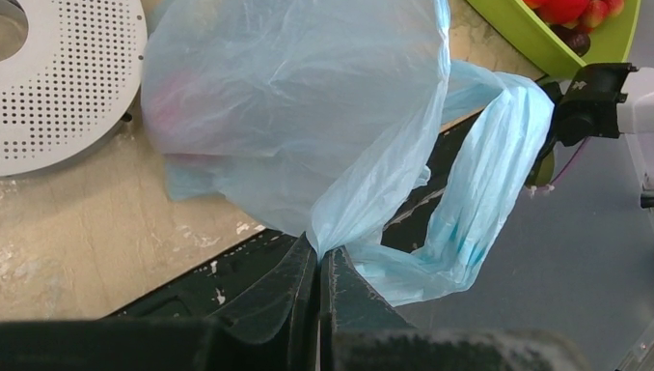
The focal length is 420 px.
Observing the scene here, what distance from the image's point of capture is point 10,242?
32.8 centimetres

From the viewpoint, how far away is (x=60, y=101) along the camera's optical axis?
0.28 meters

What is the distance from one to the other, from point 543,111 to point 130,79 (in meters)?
0.28

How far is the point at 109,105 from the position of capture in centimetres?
29.9

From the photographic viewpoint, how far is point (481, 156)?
120 millimetres

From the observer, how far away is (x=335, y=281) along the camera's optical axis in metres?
0.10

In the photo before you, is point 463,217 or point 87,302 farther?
point 87,302

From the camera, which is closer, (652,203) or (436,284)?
(436,284)

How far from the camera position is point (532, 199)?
598 millimetres

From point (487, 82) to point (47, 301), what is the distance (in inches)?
14.40

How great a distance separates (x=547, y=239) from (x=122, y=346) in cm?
67.9

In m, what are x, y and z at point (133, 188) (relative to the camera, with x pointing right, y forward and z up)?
(-0.168, 0.367, -0.003)

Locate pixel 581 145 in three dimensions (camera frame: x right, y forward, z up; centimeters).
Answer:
(40.7, 64.0, 6.4)

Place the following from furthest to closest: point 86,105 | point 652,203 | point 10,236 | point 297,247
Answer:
point 652,203 > point 10,236 > point 86,105 > point 297,247

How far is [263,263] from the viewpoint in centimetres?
41.6

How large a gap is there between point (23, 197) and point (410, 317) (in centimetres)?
40.1

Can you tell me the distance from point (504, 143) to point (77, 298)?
35.9 cm

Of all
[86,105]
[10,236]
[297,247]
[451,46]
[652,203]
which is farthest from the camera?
[652,203]

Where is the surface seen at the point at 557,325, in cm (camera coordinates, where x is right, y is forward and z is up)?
(35.1, 62.0, -21.2)

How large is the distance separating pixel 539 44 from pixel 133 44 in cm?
50.5

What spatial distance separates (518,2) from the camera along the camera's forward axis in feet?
1.59

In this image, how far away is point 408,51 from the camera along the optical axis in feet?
0.50

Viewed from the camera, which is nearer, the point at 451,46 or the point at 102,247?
the point at 102,247
